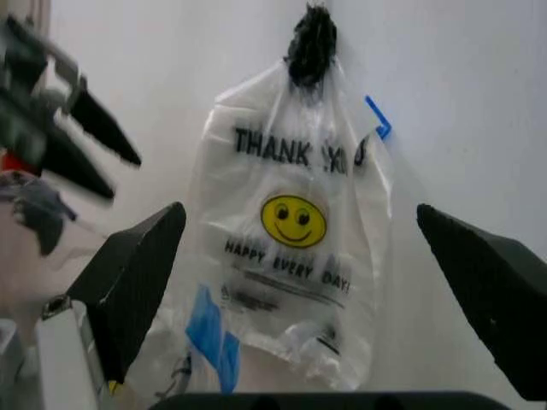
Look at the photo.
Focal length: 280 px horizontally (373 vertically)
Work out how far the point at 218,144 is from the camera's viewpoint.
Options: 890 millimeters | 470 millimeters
470 millimeters
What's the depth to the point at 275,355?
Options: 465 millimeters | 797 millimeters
465 millimeters
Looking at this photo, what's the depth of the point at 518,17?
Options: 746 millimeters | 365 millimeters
365 millimeters
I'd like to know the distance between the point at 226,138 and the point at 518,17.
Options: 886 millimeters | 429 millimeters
429 millimeters
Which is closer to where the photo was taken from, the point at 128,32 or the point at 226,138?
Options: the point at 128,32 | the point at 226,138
the point at 226,138
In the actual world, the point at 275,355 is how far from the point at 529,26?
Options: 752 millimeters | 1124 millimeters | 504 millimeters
504 millimeters
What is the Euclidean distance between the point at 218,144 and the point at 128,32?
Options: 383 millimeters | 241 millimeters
383 millimeters
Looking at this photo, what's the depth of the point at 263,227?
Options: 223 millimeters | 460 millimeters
460 millimeters
